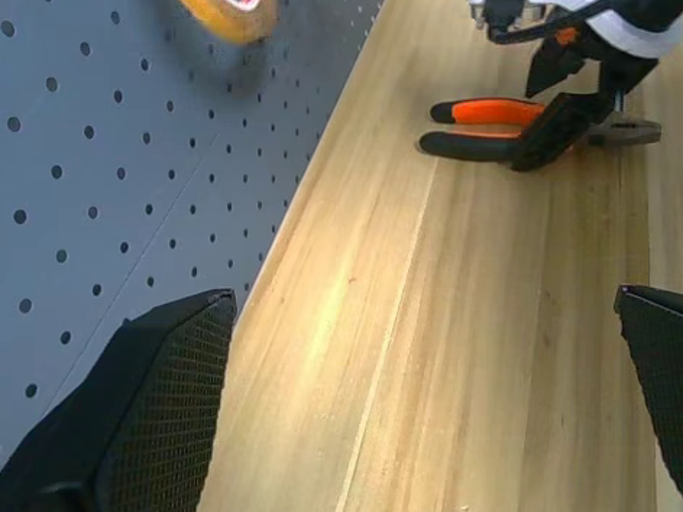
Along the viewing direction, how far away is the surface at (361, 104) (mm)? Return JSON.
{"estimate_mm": 450}

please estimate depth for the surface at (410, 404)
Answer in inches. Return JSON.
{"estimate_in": 11.4}

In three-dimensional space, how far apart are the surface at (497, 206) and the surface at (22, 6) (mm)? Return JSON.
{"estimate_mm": 264}

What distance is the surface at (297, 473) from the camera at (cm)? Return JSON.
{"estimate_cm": 28.2}

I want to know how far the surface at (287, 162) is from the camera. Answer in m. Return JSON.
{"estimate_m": 0.382}

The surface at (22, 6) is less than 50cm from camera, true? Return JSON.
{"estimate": true}

